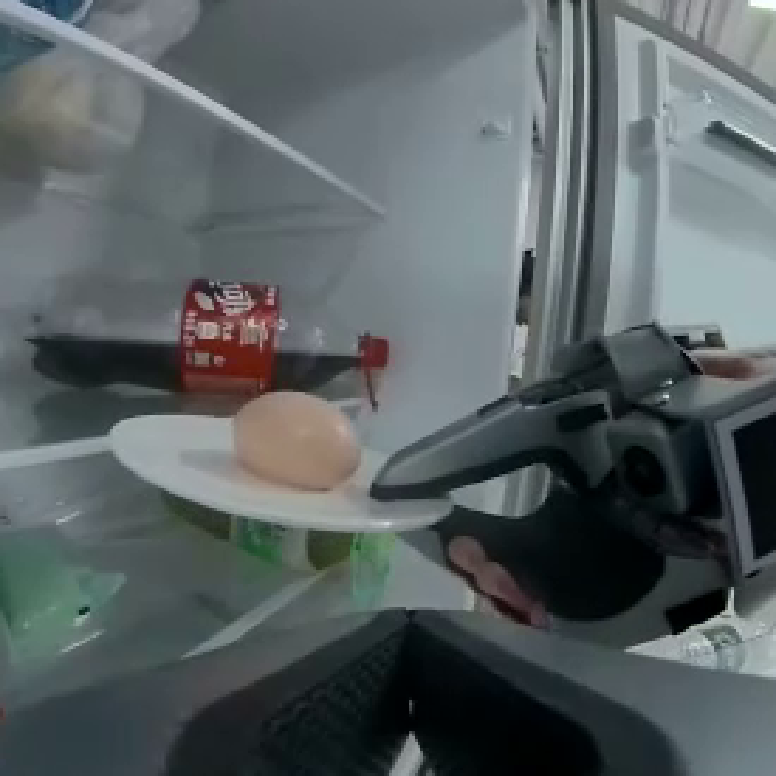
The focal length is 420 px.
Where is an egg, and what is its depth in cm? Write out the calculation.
Position in the image: (297, 441)
Endpoints: (233, 432), (362, 448)
Apparent size = √((362 − 233)² + (448 − 432)²) = 130 px
Actual size ≈ 5.5 cm
Distance = focal length × actual size ÷ apparent size = 420 × 5.5 ÷ 130 = 17.8 cm
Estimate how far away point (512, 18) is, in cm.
34.2
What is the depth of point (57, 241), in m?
0.352
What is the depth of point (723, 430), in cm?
10.1
